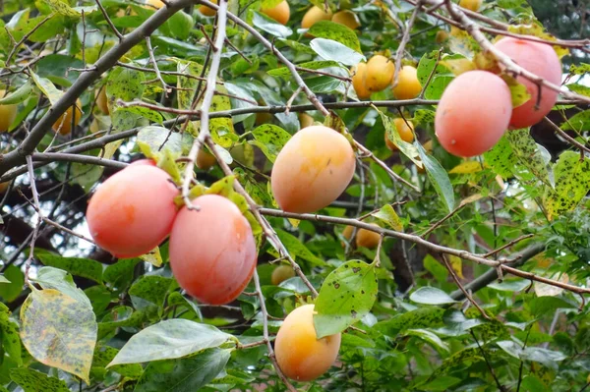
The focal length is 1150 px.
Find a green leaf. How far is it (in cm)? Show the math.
Location: (169, 342)
Edge pixels: (108, 364), (230, 335)
Span in the image = √((230 − 108)² + (364 − 335)²) = 125 px
Real span ≈ 9.5 cm
Depth = focal length × real span ÷ span in the image = 1150 × 9.5 ÷ 125 = 87.4 cm
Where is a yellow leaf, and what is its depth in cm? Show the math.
Location: (59, 331)
Edge pixels: (30, 293), (89, 382)
Span in the image = √((89 − 30)² + (382 − 293)²) = 107 px
Real span ≈ 8.0 cm
Depth = focal length × real span ÷ span in the image = 1150 × 8.0 ÷ 107 = 86.0 cm
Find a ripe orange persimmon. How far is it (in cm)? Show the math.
Location: (212, 250)
Edge pixels: (206, 195), (217, 304)
Span in the image = √((217 − 206)² + (304 − 195)²) = 110 px
Real span ≈ 6.6 cm
Depth = focal length × real span ÷ span in the image = 1150 × 6.6 ÷ 110 = 69.0 cm
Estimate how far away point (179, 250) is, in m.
0.689
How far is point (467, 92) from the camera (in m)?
0.713
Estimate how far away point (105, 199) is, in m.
0.697
